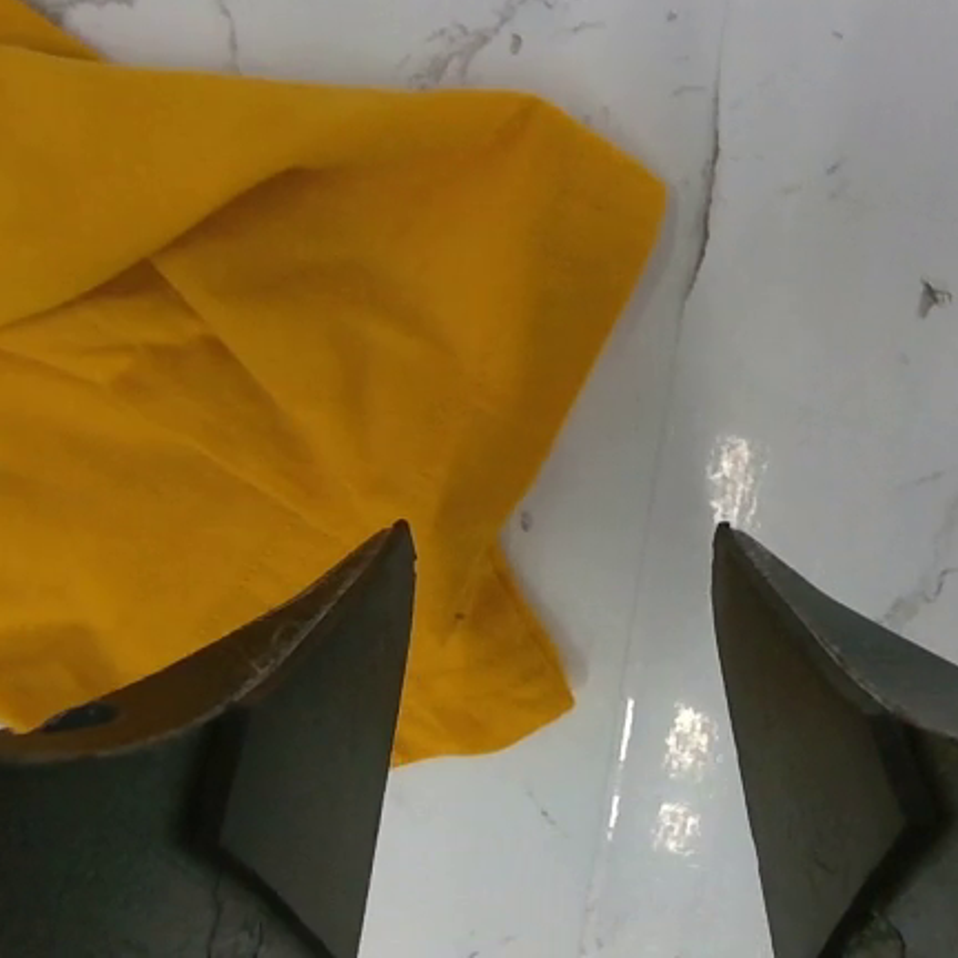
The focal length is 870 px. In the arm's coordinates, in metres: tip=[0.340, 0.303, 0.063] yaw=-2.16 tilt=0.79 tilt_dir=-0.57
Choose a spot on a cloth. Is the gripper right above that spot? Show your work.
Cloth: at (205, 327)
Where the gripper would land: (567, 503)
Offset right in the image ~ -0.074 m
Offset up in the image ~ 0.039 m
Image right, in the arm's axes = (cos(yaw), sin(yaw)) = (cos(-2.16), sin(-2.16)) = (-0.556, -0.831)
Image up, in the arm's axes = (-sin(yaw), cos(yaw)) = (0.831, -0.556)
Move = offset right * image right + offset up * image up = -0.074 * (-0.556, -0.831) + 0.039 * (0.831, -0.556) = (0.074, 0.040) m
Goal = tip + move = (0.340, 0.303) + (0.074, 0.040) = (0.414, 0.343) m
Length of the move = sqrt(0.074**2 + 0.040**2) = 0.084 m
Lined up (within 0.02 m)? 0.084 >= 0.02, so no
